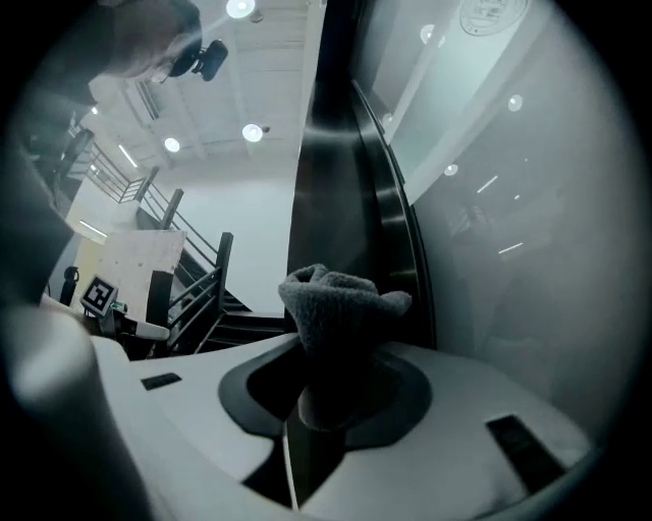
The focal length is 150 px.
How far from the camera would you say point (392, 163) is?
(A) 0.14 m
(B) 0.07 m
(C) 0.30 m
C
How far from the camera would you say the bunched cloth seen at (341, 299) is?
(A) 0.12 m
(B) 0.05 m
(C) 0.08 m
C
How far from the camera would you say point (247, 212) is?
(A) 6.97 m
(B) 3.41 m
B
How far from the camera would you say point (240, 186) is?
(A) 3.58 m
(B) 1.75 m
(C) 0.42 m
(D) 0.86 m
A
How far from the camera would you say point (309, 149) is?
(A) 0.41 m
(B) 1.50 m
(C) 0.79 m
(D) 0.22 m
A
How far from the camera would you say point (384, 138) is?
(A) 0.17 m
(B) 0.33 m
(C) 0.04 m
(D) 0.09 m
B
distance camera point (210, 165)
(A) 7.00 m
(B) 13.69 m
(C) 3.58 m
C
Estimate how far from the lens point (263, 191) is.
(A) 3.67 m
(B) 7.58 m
A
